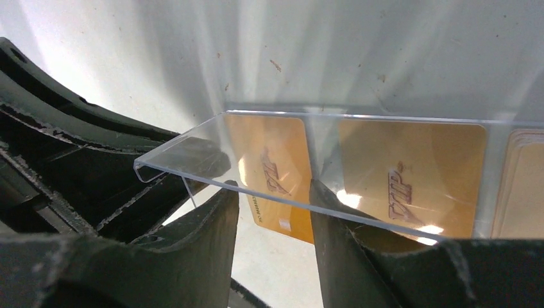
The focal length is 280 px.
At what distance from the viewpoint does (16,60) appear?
11.9 cm

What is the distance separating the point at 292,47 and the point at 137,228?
122 millimetres

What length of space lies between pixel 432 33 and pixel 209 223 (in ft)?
0.316

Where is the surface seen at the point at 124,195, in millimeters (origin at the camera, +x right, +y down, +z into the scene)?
(-76, 20, 139)

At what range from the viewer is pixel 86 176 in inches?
4.88

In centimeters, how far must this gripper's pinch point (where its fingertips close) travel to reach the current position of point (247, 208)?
6.6

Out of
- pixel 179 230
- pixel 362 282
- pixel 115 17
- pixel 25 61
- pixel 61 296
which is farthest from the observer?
pixel 115 17

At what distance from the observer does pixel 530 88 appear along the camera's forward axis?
0.084 metres

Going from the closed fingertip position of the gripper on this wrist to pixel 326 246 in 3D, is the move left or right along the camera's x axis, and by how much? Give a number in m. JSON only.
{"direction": "right", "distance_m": 0.019}

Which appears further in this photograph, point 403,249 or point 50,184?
point 50,184

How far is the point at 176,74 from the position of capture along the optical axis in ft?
0.573

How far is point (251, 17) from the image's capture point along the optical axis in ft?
0.410

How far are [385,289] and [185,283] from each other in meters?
0.043

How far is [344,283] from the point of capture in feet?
0.245

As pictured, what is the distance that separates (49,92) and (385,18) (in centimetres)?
14.7

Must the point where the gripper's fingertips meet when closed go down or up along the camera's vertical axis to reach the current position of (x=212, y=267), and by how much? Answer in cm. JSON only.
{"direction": "down", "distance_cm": 1.8}

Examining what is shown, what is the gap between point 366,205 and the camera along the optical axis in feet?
0.445

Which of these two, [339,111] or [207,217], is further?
[339,111]

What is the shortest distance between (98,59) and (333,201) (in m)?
0.219

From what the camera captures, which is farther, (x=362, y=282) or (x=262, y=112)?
(x=262, y=112)

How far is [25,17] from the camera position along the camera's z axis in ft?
0.837

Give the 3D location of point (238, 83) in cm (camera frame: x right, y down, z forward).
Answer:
(-1.9, -3.9, 14.9)

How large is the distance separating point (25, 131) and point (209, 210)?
75mm

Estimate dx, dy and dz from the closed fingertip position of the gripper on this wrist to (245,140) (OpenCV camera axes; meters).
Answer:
(-0.016, -0.025, 0.010)

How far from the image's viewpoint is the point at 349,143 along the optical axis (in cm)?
12.6

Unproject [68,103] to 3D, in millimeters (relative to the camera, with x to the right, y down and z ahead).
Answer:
(-99, -25, 131)

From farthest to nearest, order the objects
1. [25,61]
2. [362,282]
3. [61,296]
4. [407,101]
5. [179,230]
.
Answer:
[25,61] → [407,101] → [179,230] → [362,282] → [61,296]
